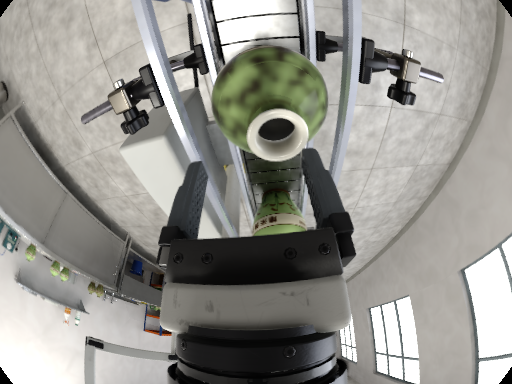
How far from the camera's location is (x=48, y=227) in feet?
3.193

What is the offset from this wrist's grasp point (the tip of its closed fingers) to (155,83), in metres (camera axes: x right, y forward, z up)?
(-0.085, -0.001, 0.074)

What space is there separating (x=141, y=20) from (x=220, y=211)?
0.836 ft

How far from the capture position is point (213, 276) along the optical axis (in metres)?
0.062

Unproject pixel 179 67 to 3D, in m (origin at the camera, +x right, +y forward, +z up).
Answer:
(-0.103, 0.198, 0.167)

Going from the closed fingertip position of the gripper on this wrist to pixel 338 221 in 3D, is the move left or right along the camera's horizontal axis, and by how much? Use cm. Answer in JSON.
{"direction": "right", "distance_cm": 4.0}

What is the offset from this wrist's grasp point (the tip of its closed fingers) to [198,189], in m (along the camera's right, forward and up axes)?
(-0.033, -0.016, -0.019)

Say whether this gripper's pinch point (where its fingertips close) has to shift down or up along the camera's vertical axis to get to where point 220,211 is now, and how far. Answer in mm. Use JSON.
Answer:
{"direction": "down", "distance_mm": 49}

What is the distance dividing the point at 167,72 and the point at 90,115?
11.1 centimetres

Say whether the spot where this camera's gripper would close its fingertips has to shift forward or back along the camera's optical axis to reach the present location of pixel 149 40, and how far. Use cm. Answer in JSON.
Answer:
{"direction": "back", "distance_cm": 3.2}

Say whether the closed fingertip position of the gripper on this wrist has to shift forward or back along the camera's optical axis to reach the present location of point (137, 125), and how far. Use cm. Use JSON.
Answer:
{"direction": "forward", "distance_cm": 2.5}

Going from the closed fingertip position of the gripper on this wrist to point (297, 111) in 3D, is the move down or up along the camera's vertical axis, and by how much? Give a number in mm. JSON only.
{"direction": "up", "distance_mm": 45}

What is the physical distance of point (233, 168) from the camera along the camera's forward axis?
1.122m

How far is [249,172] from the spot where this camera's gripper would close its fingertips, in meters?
0.281

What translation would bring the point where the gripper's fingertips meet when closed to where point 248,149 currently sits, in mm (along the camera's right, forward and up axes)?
(-5, 63, 24)

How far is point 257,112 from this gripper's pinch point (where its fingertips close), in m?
0.043

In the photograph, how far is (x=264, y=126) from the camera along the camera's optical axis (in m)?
0.247

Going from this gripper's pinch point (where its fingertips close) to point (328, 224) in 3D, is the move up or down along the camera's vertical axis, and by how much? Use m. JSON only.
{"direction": "down", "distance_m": 0.036}

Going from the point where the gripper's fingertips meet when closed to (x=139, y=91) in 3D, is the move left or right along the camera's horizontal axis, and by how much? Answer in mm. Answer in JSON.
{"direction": "left", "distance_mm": 103}

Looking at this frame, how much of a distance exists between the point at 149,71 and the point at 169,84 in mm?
23
